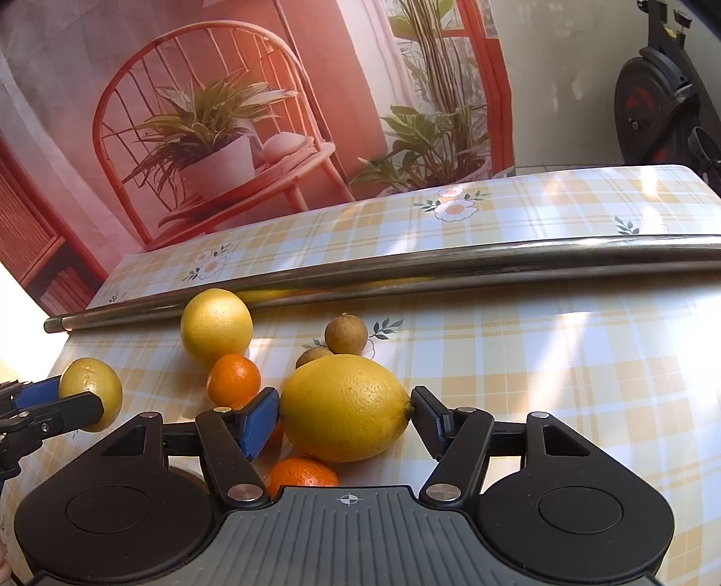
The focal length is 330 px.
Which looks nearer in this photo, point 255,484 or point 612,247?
point 255,484

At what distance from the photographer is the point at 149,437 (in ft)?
0.231

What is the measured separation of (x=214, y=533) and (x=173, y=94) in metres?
0.624

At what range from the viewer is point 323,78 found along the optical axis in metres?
0.515

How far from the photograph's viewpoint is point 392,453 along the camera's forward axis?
16.6cm

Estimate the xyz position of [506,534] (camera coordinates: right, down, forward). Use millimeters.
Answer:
(27, 37, 43)

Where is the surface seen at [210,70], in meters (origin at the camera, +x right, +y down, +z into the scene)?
(-0.229, -0.416, 0.426)

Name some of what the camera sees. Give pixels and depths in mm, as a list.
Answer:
- bright yellow lemon [345, 406]: 122 mm
- checked tablecloth [563, 361]: 160 mm
- yellow round fruit [216, 327]: 217 mm
- long metal pole [451, 266]: 204 mm

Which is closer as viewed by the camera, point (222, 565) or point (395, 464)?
point (222, 565)

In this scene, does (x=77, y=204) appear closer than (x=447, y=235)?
No

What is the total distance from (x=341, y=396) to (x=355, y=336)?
8.0 cm

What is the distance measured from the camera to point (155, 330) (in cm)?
32.3

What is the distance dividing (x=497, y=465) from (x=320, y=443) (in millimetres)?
81

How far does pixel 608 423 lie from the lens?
0.127m

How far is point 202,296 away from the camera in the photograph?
0.228 meters

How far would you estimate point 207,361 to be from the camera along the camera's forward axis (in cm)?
22.1

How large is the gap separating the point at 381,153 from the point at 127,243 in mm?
563

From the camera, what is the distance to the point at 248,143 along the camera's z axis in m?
0.540
